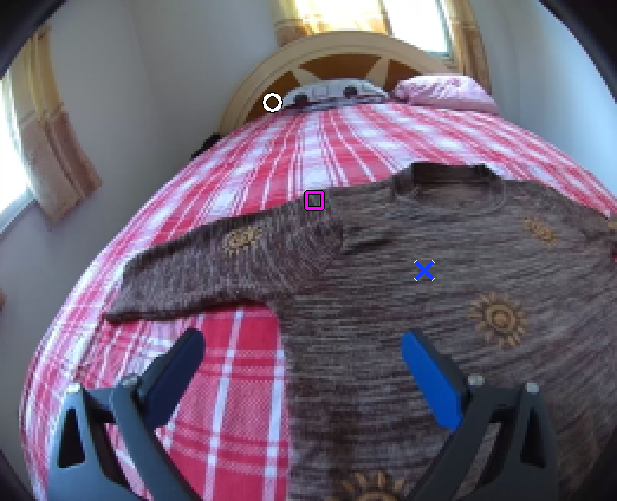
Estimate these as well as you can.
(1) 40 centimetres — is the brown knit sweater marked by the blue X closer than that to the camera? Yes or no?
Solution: Yes.
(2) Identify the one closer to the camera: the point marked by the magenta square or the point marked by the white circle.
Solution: The point marked by the magenta square.
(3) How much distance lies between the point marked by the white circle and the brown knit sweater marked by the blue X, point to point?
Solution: 165.2 centimetres.
